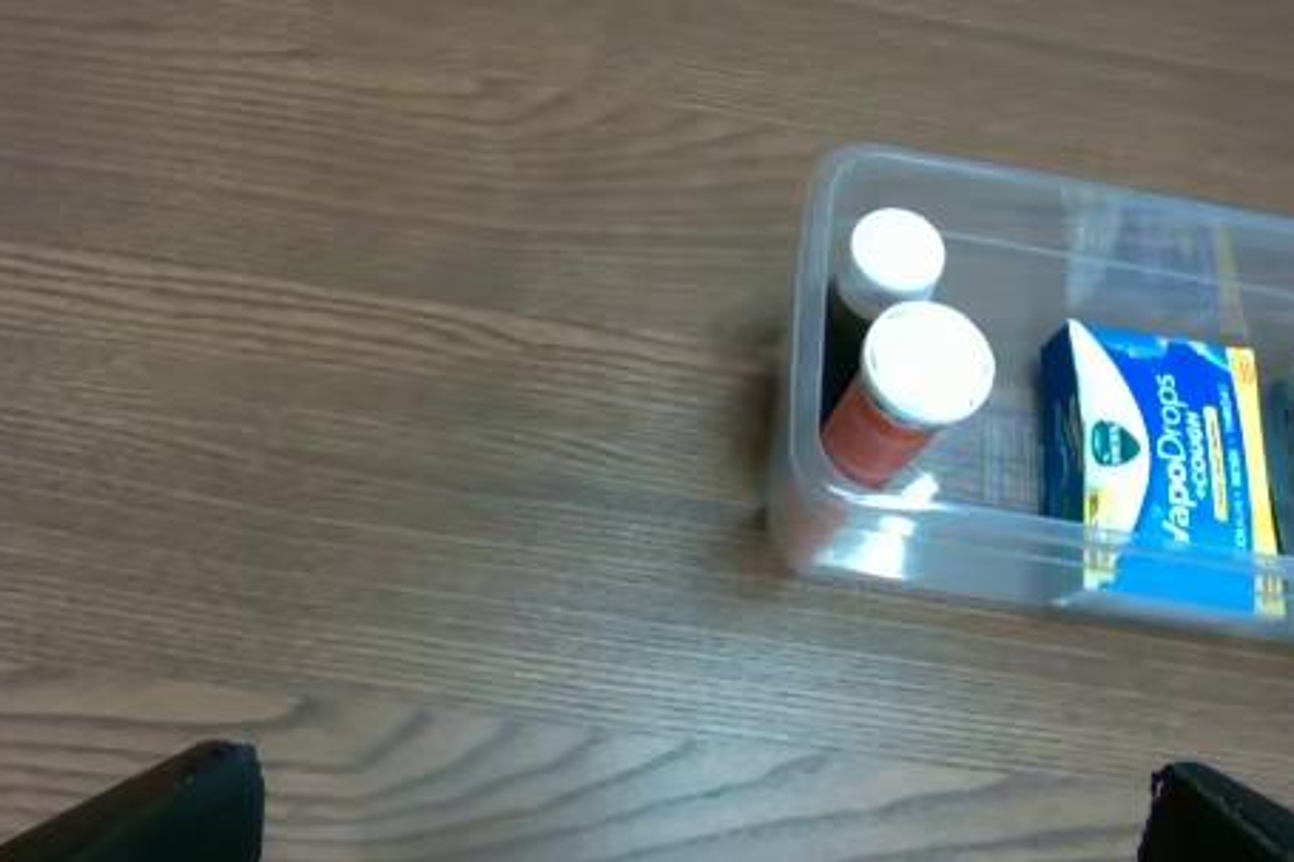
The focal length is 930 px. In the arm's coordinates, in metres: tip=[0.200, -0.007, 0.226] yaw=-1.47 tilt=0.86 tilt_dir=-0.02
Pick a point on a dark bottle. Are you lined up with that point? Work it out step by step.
Dark bottle: at (888, 271)
Spot straight below the gripper: (589, 833)
Offset right in the picture ≈ 0.074 m
Offset up in the picture ≈ 0.153 m
Picture right, in the arm's axes = (cos(yaw), sin(yaw)) = (cos(-1.47), sin(-1.47)) = (0.101, -0.995)
Picture up, in the arm's axes = (-sin(yaw), cos(yaw)) = (0.995, 0.101)
Move = offset right × picture right + offset up × picture up = 0.074 × (0.101, -0.995) + 0.153 × (0.995, 0.101) = (0.160, -0.058) m
New position = tip + move = (0.200, -0.007) + (0.160, -0.058) = (0.360, -0.065) m
Distance to move = √(0.160² + (-0.058)²) = 0.170 m
Lined up (within 0.02 m)? 0.170 ≥ 0.02, so no
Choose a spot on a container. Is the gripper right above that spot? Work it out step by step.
Container: at (1067, 248)
Spot straight below the gripper: (589, 833)
Offset right in the picture ≈ 0.161 m
Offset up in the picture ≈ 0.202 m
Picture right, in the arm's axes = (cos(yaw), sin(yaw)) = (cos(-1.47), sin(-1.47)) = (0.101, -0.995)
Picture up, in the arm's axes = (-sin(yaw), cos(yaw)) = (0.995, 0.101)
Move = offset right × picture right + offset up × picture up = 0.161 × (0.101, -0.995) + 0.202 × (0.995, 0.101) = (0.217, -0.140) m
New position = tip + move = (0.200, -0.007) + (0.217, -0.140) = (0.417, -0.147) m
Distance to move = √(0.217² + (-0.140)²) = 0.258 m
Lined up (within 0.02 m)? 0.258 ≥ 0.02, so no
